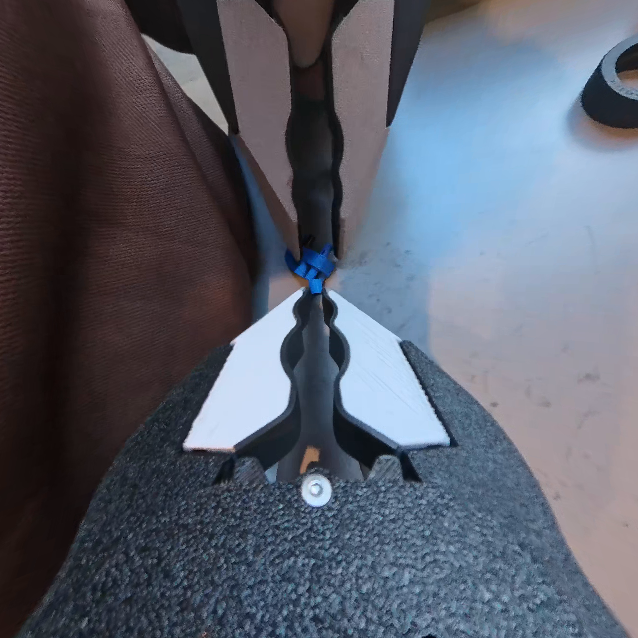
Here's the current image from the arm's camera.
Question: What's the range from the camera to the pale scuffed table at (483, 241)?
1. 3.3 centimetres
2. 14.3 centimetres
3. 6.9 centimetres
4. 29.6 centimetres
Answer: 2

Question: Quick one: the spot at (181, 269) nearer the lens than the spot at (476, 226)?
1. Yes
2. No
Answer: 1

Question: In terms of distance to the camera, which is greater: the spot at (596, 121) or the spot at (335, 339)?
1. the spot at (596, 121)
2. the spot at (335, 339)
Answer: 1

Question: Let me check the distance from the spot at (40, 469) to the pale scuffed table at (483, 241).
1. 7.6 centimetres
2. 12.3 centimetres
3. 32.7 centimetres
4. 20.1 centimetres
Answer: 4

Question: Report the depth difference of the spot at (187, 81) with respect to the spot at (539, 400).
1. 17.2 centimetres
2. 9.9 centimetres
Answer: 1

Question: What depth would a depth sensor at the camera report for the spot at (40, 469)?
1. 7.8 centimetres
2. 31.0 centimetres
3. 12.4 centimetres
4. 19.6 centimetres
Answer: 1

